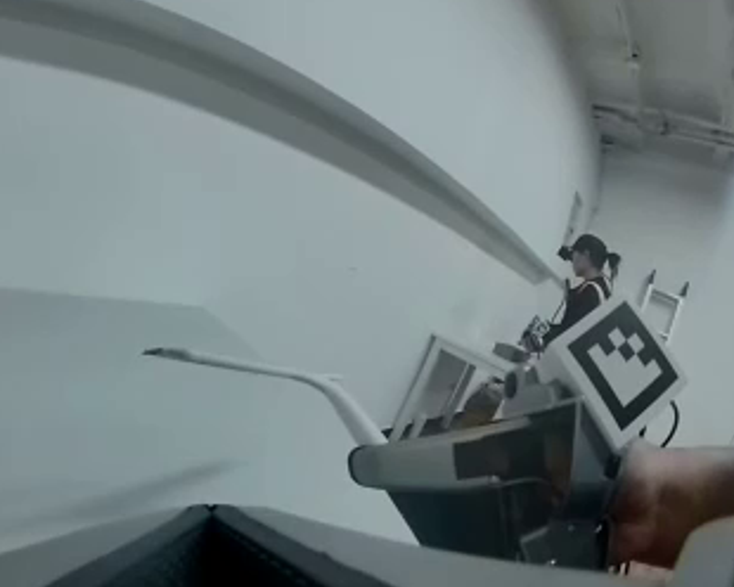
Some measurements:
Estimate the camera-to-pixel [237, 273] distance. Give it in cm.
108.8 centimetres

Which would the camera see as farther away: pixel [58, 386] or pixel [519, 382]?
pixel [58, 386]

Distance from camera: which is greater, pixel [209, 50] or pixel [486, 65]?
pixel [486, 65]

